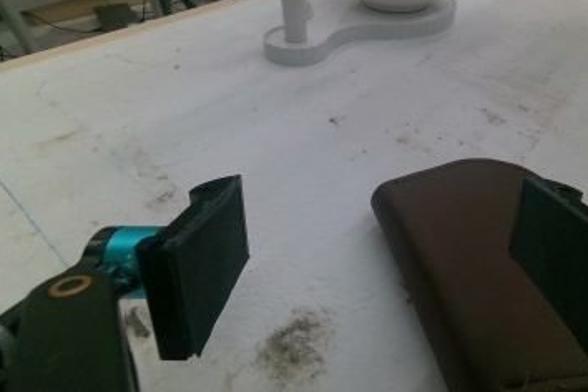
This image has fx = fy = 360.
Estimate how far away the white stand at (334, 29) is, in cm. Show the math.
True size ≈ 17.9 cm
Edges: (269, 29), (442, 29)
Size in pixels = 442 - 269 = 173 px
Distance = focal length · true size / size in pixels = 360 · 17.9 / 173 = 37.2 cm
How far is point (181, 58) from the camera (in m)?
0.321
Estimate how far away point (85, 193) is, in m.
0.199
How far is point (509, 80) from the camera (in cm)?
30.8
